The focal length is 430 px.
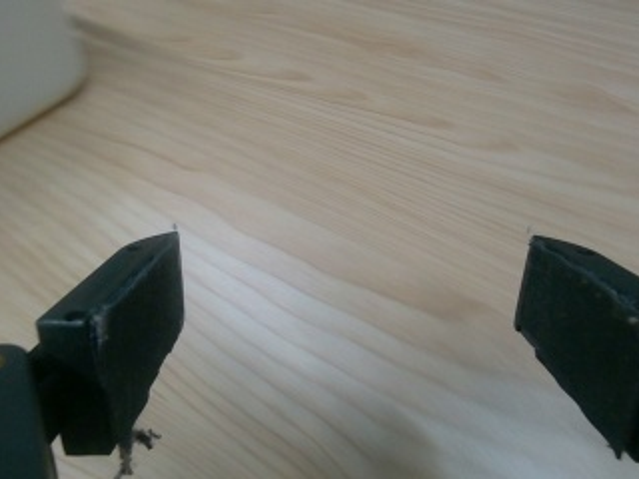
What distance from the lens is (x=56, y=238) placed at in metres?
0.170

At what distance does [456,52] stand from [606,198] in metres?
0.133

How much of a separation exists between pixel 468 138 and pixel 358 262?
0.098 meters

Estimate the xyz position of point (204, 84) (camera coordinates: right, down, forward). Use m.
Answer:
(-0.065, -0.087, 0.243)

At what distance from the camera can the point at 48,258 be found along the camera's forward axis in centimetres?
16.4

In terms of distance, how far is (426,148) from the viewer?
21.2 centimetres

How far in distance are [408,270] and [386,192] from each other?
0.042 m

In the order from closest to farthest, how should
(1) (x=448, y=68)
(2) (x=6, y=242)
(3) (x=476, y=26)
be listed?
(2) (x=6, y=242)
(1) (x=448, y=68)
(3) (x=476, y=26)

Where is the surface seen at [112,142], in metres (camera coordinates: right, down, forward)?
(-0.101, -0.047, 0.208)

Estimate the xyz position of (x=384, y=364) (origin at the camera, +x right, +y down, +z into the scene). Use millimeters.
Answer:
(21, 41, 141)

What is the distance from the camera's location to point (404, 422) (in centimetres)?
13.0

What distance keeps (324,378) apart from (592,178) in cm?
15.7

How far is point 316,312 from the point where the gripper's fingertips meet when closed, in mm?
45

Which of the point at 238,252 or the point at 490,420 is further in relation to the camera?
the point at 238,252

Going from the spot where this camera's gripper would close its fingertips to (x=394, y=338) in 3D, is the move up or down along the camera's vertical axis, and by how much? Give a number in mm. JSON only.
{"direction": "down", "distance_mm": 25}

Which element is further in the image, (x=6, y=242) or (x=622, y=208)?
(x=622, y=208)

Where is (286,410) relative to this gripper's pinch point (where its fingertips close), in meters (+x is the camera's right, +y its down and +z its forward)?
(-0.015, 0.043, 0.019)

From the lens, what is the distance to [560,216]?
186mm

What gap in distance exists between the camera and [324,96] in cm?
23.8

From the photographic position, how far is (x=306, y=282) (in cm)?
16.1

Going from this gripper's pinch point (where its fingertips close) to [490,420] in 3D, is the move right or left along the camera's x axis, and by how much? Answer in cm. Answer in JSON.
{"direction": "right", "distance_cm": 4.6}

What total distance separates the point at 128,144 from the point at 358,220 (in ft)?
0.390

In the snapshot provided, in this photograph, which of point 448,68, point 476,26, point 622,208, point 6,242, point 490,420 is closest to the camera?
point 490,420

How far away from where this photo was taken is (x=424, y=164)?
0.670 ft

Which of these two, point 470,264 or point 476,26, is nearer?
point 470,264

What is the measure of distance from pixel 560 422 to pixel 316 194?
120mm

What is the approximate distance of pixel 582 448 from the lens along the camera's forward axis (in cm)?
12.8
